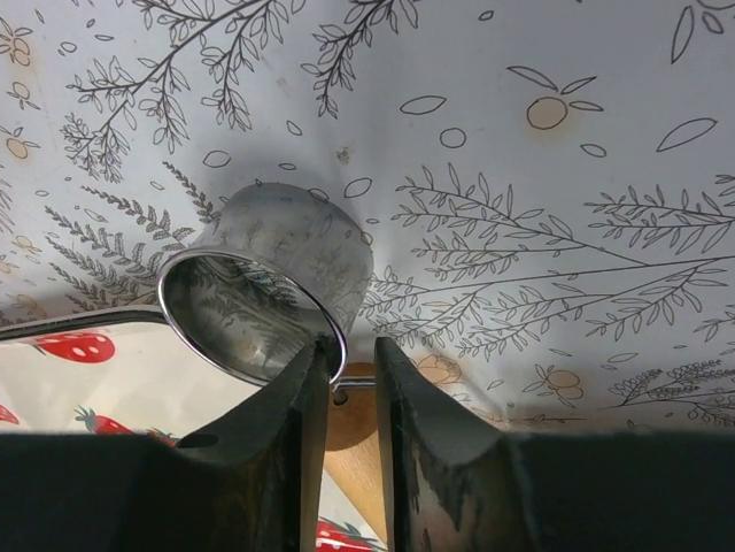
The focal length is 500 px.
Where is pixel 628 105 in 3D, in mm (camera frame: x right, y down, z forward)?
(57, -37, 109)

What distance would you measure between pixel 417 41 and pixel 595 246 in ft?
0.233

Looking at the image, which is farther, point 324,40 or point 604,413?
point 604,413

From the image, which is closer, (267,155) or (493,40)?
(493,40)

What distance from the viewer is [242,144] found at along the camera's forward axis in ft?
0.476

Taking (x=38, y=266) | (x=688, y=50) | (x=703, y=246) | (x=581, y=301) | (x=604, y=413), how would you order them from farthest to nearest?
1. (x=38, y=266)
2. (x=604, y=413)
3. (x=581, y=301)
4. (x=703, y=246)
5. (x=688, y=50)

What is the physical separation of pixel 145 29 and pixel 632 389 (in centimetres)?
18.4

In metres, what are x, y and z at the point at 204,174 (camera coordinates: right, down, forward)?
(-0.052, -0.032, 0.157)

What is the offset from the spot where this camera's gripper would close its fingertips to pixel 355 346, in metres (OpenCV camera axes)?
(0.000, 0.008, 0.046)

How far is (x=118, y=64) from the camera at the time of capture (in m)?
0.138

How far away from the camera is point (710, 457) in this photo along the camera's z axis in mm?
33

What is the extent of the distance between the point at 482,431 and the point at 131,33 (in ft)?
0.432

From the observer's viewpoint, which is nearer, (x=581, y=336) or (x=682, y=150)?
(x=682, y=150)

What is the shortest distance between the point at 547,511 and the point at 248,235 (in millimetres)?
115

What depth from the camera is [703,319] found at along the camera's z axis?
14.1 centimetres

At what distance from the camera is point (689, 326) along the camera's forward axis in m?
0.144

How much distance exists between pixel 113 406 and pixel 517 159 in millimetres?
288

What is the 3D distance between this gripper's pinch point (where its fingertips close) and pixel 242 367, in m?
0.045

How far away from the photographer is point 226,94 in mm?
135

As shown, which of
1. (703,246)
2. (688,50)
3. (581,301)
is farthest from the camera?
(581,301)

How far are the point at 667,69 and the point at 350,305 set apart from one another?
0.094 metres

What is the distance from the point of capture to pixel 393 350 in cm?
12.8

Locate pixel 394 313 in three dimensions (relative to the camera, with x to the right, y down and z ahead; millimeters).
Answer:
(9, 13, 176)

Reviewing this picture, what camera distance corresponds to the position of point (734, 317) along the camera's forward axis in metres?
0.138

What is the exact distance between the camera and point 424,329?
0.177 m

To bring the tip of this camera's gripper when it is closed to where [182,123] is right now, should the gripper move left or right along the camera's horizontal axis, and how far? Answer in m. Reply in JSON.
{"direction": "left", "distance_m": 0.050}

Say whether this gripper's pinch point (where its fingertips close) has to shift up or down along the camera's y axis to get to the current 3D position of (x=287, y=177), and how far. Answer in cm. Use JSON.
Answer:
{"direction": "up", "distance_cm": 5.0}
